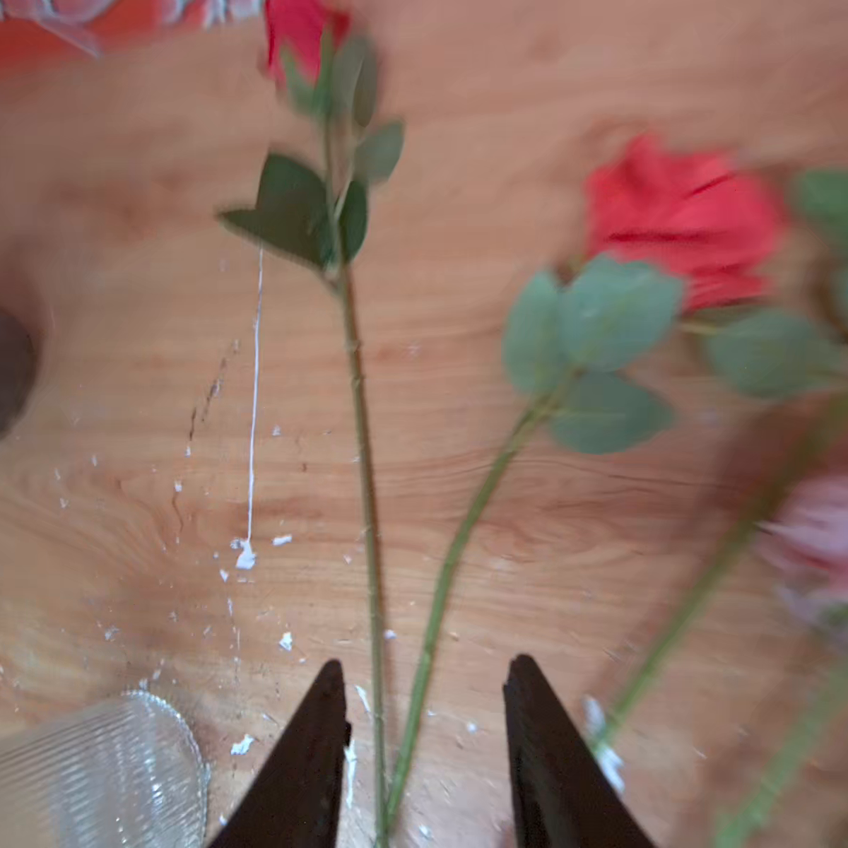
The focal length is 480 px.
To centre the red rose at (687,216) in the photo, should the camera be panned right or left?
right
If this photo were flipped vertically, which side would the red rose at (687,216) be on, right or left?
right
